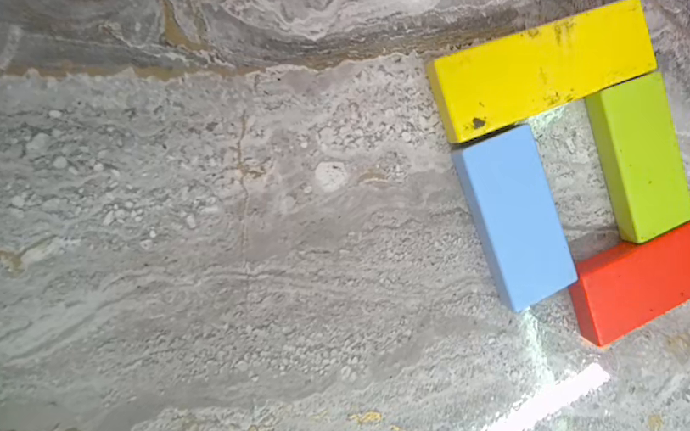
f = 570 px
(1) Estimate the distance that separates point (472, 387) and point (622, 226). In cm, please. Just the number.
Solution: 8.6
(2) How much distance separates the camera from point (622, 226)? In cm, please. Just the number.
Solution: 21.6
(3) distance from camera to point (445, 423)? In cm, please. Just the number.
Solution: 22.1
(4) From the viewpoint of this shot, is point (327, 5) under 48 centimeters away? (yes/no)
Solution: yes
(5) At what distance from the camera does point (475, 264) appear? In cm, please. Just the number.
Solution: 21.7
